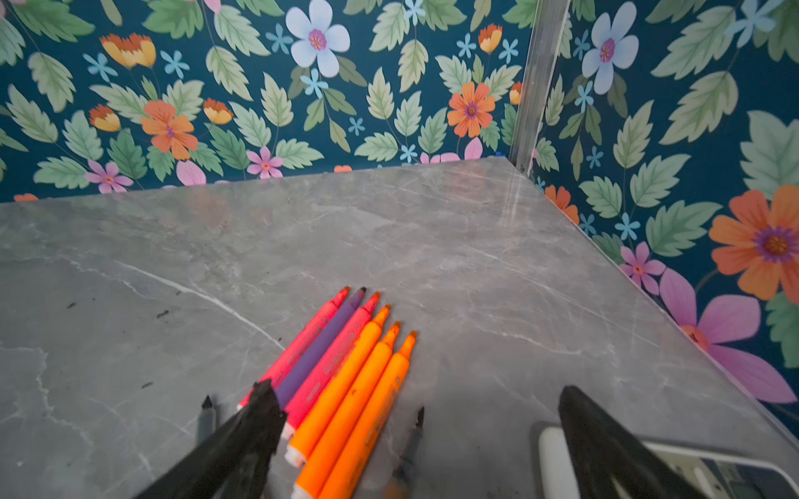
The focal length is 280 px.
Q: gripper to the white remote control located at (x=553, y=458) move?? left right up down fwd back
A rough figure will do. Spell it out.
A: Right nine centimetres / down ten centimetres / forward four centimetres.
